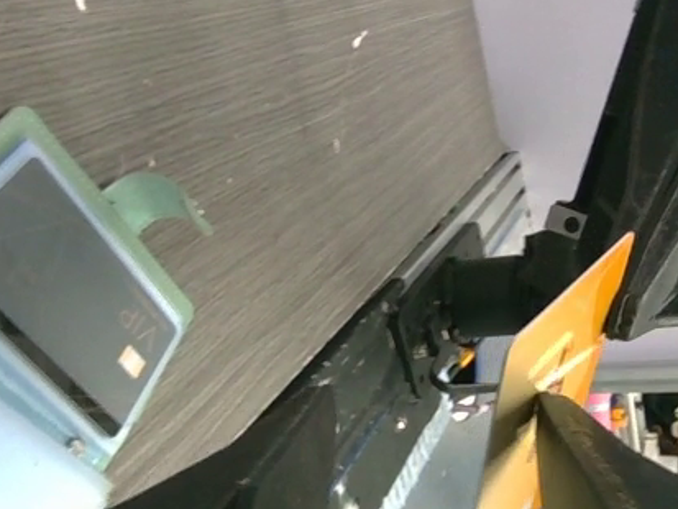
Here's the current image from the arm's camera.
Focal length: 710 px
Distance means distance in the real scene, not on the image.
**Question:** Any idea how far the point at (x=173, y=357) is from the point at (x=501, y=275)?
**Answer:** 29.2 centimetres.

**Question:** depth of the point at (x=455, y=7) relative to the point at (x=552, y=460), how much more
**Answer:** 54.7 centimetres.

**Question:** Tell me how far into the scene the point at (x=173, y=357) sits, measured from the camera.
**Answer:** 30.5 centimetres.

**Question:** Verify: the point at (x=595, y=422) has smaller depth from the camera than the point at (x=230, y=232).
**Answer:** Yes.

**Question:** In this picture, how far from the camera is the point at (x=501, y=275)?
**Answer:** 52.4 centimetres.

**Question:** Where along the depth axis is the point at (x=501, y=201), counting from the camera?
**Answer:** 73.0 centimetres.

